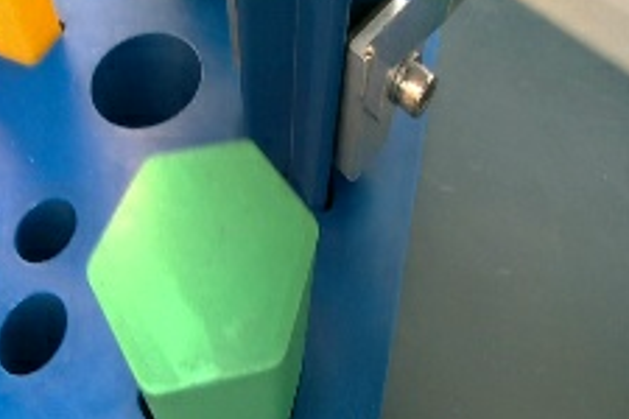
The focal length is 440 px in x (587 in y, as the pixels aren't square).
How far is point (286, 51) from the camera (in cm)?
12.9
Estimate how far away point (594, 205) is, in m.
0.211
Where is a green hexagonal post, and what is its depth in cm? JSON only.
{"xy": [199, 275], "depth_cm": 7.1}
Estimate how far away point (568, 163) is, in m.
0.223
